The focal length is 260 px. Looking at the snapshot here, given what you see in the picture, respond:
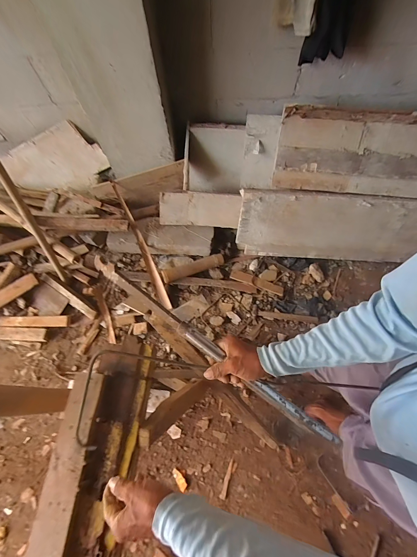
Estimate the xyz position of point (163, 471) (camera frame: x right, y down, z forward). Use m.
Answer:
(-0.194, 0.839, 1.137)

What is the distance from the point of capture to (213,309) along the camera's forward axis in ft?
4.667

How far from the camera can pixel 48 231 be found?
140.5cm

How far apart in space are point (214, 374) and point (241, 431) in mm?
912

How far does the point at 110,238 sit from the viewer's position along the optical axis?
147.3cm

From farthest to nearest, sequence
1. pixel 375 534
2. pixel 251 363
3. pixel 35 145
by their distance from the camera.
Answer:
1. pixel 35 145
2. pixel 375 534
3. pixel 251 363

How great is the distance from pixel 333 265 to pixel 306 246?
0.862 ft

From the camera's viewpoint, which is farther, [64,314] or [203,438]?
[64,314]

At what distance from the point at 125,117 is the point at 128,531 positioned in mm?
1352

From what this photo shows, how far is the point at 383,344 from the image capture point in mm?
398

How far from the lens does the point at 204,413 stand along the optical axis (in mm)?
1229

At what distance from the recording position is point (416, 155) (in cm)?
121.7

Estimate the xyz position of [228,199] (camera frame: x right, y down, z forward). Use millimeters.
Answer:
(102, -404, 1328)

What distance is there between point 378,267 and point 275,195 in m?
0.782

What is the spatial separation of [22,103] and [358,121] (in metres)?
1.591

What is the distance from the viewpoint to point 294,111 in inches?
45.14

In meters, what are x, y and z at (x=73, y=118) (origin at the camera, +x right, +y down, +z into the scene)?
(-0.699, -0.826, 1.349)

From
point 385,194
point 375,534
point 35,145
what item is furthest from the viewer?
point 35,145

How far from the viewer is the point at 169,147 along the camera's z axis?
130.2 cm

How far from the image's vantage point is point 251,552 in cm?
29.4

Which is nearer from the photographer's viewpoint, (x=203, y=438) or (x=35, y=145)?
(x=203, y=438)

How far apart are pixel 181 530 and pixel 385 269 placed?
1620mm

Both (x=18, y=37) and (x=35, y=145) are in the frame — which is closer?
(x=18, y=37)
